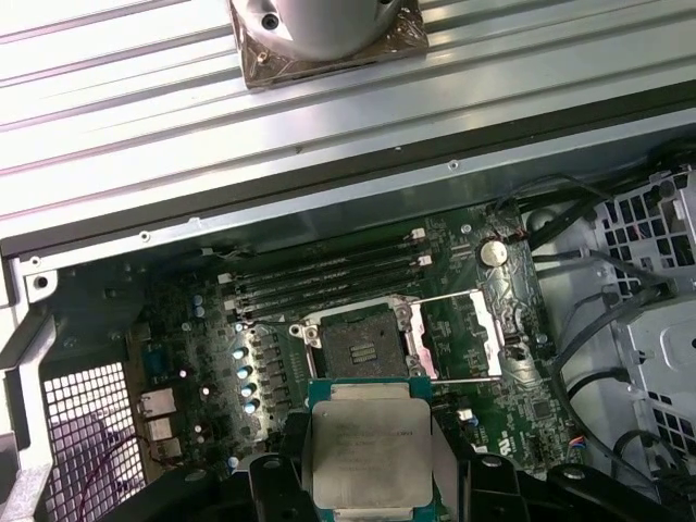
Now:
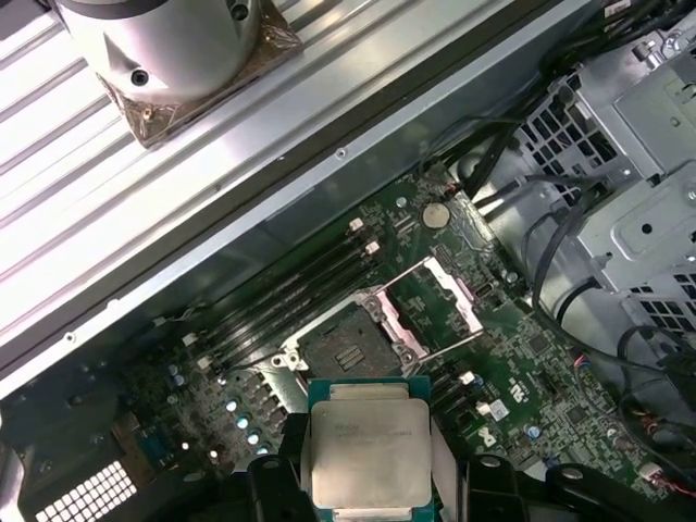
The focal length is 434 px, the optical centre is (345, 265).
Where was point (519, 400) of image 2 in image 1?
[503, 454]
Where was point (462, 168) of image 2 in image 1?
[533, 219]
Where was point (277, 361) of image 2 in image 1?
[295, 330]
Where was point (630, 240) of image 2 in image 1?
[676, 348]
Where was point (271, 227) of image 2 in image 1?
[348, 208]
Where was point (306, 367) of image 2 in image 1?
[319, 346]
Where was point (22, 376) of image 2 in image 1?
[88, 254]
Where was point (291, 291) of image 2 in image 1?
[333, 272]
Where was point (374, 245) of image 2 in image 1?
[428, 259]
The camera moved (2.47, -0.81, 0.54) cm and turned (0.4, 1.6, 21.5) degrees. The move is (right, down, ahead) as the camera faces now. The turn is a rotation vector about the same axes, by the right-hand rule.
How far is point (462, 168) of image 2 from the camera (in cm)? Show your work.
In image 1: (533, 219)
Lens distortion: small
With the camera's turn undone = (533, 219) rotated by (-0.4, -1.6, -21.5) degrees = (490, 160)
Disparity in x = 490 - 462 = 28 px
Pixels from centre = 490 - 345 = 145 px
Depth = (focal length * move right - pixels from centre * move ahead) / disparity = (434 * 2.47 - 145 * 0.54) / 28 = (1071.98 - 78.3) / 28 = 993.68 / 28 = 35.5 cm
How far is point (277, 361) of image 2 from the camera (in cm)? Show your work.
In image 1: (295, 330)
Lens distortion: small
With the camera's turn undone = (295, 330) rotated by (-0.4, -1.6, -21.5) degrees = (311, 349)
Disparity in x = 311 - 277 = 34 px
Pixels from centre = 311 - 345 = -34 px
Depth = (focal length * move right - pixels from centre * move ahead) / disparity = (434 * 2.47 - (-34) * 0.54) / 34 = (1071.98 - (-18.36)) / 34 = 1090.34 / 34 = 32.1 cm
